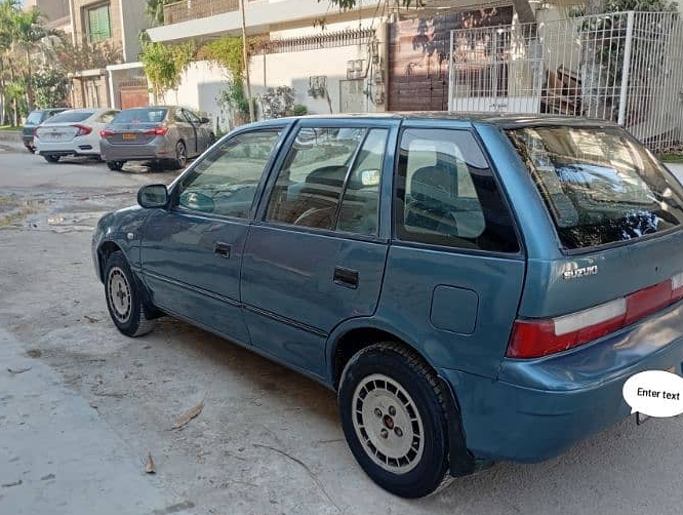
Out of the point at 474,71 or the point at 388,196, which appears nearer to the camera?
the point at 388,196

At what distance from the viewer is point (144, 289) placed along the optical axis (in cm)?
463

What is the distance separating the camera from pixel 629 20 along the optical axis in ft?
28.0

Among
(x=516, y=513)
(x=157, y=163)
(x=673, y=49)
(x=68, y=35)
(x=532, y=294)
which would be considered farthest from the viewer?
(x=68, y=35)

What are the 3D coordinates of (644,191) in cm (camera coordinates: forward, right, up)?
(319, 146, 32)

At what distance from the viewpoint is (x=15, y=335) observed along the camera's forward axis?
4974 mm

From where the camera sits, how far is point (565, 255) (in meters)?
2.48

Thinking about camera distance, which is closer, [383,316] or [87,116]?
[383,316]

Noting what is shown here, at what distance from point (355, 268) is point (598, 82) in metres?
7.46

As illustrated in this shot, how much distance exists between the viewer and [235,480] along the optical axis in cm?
310

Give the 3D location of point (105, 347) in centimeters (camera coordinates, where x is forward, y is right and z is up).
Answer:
(477, -172, -65)

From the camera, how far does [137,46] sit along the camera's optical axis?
3112 centimetres

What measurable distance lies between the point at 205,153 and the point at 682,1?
8074mm

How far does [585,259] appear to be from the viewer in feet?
8.32

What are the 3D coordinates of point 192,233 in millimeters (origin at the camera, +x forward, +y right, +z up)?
(4043, -921, 149)

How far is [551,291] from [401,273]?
634 mm

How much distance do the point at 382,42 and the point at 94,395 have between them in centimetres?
1232

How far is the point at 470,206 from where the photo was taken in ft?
8.89

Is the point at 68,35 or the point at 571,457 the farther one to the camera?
the point at 68,35

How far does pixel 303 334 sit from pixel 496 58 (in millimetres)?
8601

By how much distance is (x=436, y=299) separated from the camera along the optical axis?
2.66m

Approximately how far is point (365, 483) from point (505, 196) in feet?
4.89

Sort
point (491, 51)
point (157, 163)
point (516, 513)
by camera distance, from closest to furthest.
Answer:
point (516, 513) < point (491, 51) < point (157, 163)
